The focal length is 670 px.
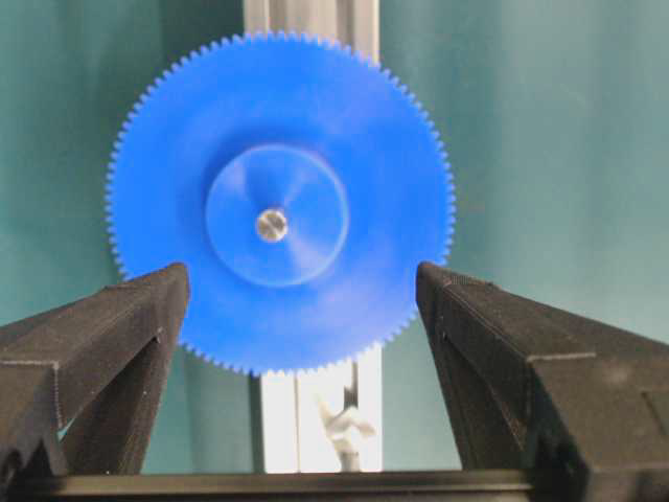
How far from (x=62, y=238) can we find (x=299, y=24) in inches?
6.50

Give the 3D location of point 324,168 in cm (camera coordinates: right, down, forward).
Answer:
(0.1, -3.2, 27.8)

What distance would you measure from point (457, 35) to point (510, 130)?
2.10 inches

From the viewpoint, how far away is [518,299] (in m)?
0.126

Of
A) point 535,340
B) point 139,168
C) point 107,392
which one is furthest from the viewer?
point 139,168

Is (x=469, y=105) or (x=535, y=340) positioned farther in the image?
(x=469, y=105)

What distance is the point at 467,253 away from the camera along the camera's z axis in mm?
342

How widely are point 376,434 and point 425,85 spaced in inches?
6.91

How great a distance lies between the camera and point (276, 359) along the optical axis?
0.304 metres

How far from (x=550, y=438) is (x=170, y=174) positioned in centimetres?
22.7

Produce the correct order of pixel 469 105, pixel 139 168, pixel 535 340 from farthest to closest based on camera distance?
pixel 469 105, pixel 139 168, pixel 535 340

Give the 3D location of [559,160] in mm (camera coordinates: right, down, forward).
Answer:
(118, -43, 332)

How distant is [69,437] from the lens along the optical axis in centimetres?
12.8

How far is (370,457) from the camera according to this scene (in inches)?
13.47

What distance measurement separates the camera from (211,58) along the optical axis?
0.908ft

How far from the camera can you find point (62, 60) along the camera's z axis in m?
0.328

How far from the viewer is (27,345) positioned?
105 mm

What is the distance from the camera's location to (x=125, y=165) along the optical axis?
287mm

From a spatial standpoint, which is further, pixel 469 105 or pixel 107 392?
pixel 469 105

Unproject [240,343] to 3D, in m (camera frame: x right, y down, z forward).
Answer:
(-0.037, 0.044, 0.302)

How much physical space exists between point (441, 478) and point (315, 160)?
20.6 centimetres

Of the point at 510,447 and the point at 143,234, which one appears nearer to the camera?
the point at 510,447

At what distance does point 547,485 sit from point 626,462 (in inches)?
0.48
